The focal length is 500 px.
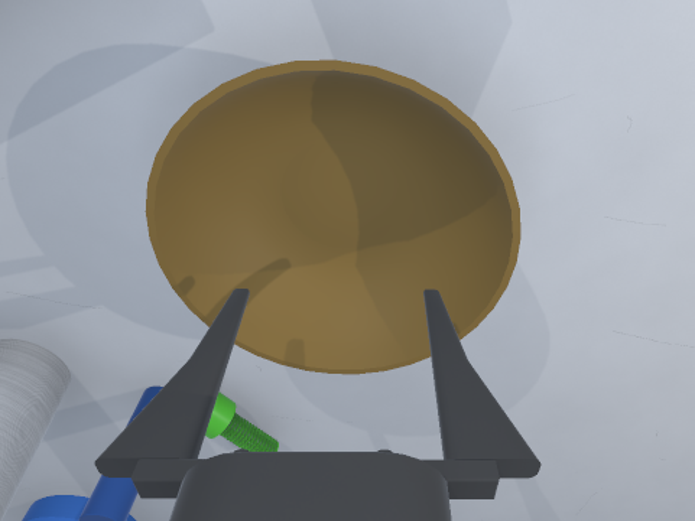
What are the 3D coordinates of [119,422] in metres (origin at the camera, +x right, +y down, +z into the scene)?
(-0.151, 0.107, 0.341)

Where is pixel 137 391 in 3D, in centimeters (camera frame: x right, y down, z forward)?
(-13.0, 8.2, 32.1)

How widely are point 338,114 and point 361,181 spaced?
31 millimetres

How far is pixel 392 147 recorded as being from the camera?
206 millimetres

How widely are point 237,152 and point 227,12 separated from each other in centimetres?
5.1

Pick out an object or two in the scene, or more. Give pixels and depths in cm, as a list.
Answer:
- cylinder (113, 492): 26.2 cm
- bolt (237, 427): 31.0 cm
- bowl (333, 214): 22.8 cm

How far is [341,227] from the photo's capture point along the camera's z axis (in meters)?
0.232

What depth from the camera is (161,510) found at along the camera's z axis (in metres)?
0.409

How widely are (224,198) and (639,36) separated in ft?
0.567

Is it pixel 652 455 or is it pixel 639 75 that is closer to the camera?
pixel 639 75

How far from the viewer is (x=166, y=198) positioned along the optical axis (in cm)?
18.9

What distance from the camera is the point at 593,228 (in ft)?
0.740

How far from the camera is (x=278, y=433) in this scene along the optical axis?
33.7cm

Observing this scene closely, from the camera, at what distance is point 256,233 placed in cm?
23.1

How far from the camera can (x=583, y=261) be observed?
0.237 meters

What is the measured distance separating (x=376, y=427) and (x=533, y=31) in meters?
0.248
